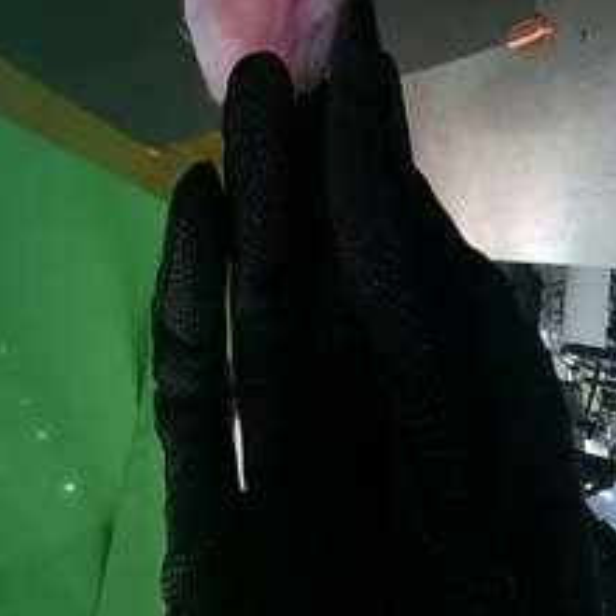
Find how much deeper pixel (x=138, y=141) is than pixel (x=60, y=54) in this image. Report lengths in centimeters. -> Something like 7.3 cm.
So how far away from us is pixel (x=96, y=82) in this picture, in centimeters? -> Pixel (x=96, y=82) sits about 22.2 cm away.
Could you estimate how much farther pixel (x=141, y=161) is from the camera than pixel (x=163, y=119), in centimeters? -> That's about 7.5 cm.
Depth to pixel (x=46, y=91), please. Report lengths in centimeters. -> I'd estimate 24.1 cm.
